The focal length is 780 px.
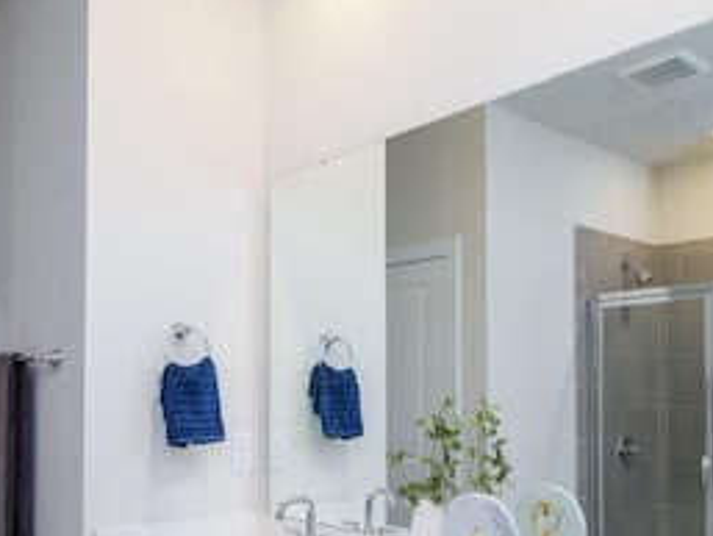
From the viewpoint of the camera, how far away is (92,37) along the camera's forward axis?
2.27m

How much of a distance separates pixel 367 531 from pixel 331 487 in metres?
0.21

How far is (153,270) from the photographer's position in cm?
228

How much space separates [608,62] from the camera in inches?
68.5

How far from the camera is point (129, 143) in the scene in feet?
7.49

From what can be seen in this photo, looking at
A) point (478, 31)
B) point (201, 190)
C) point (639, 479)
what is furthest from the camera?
point (201, 190)

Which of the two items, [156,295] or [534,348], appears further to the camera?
[156,295]

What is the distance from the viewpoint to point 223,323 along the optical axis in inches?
95.6

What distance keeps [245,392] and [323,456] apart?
34 cm

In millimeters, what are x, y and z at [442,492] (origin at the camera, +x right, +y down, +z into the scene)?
(210, 559, 1867)

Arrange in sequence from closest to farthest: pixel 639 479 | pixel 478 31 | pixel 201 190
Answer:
pixel 639 479, pixel 478 31, pixel 201 190

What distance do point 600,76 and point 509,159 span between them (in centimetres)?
27

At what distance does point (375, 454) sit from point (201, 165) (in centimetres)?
104

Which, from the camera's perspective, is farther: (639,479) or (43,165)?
(43,165)

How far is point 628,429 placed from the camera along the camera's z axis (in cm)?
165

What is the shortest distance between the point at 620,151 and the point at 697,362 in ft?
1.58

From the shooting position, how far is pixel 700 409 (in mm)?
1543

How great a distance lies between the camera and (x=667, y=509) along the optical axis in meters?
1.55

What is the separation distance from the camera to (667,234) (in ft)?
5.38

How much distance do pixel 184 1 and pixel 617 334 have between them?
1.65 m

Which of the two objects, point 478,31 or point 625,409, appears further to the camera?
point 478,31

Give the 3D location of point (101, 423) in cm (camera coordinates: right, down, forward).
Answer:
(-72, 44, 210)

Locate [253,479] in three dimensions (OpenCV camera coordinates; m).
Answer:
(-0.33, 0.69, 2.43)
